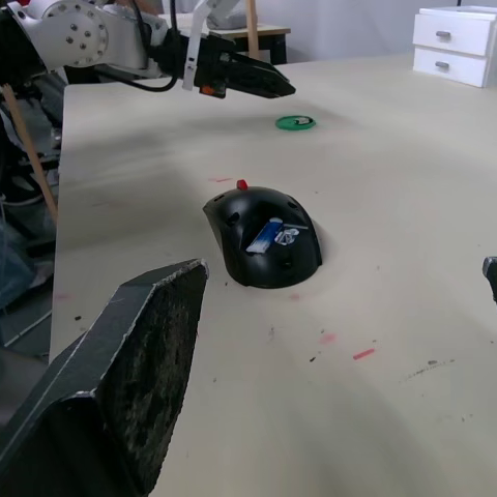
Suppose the camera sits at the origin with axes x right, y down, z forward. Where, in cm, is the green disc?
[-1.7, -14.4, 49.9]

